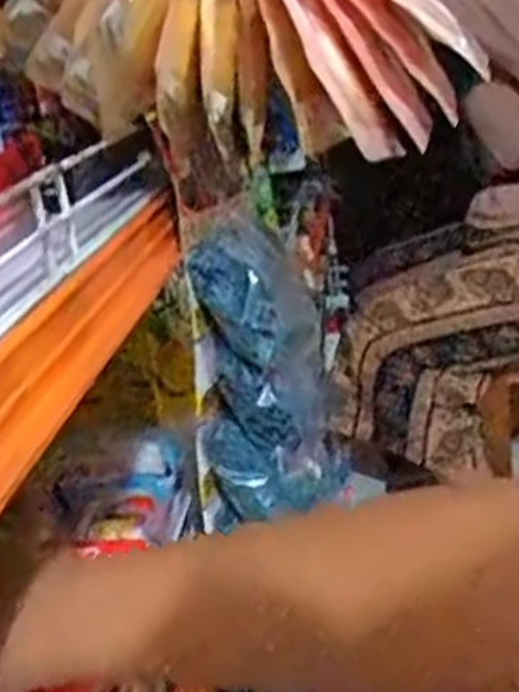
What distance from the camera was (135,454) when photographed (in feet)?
2.49

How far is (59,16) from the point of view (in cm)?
49.0

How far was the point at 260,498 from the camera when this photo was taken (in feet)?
1.88

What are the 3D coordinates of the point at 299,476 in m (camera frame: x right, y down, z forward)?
(0.024, 0.078, 0.575)

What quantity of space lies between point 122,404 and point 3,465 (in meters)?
0.47

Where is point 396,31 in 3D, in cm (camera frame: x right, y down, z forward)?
(6.8, -15.6, 48.7)

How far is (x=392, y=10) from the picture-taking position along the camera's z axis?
0.48m

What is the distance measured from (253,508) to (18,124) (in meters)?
0.26

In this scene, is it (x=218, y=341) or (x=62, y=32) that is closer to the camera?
(x=62, y=32)

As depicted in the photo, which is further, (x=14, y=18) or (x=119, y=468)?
(x=119, y=468)

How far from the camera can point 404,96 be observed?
503mm

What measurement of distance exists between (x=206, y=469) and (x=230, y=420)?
3.5 cm

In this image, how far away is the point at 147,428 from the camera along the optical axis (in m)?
0.79

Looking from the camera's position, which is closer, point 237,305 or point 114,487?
point 237,305

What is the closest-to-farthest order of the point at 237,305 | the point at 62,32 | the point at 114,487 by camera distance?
the point at 62,32 < the point at 237,305 < the point at 114,487

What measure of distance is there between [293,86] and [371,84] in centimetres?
4.1

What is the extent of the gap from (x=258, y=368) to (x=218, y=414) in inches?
1.49

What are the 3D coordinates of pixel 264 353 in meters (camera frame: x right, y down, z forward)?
(0.003, 0.004, 0.556)

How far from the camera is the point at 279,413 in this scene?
22.48 inches

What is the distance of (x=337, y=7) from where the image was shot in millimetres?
484

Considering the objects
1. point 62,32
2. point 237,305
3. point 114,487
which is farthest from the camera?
point 114,487

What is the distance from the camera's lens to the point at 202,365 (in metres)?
0.56

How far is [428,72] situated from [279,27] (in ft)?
0.27
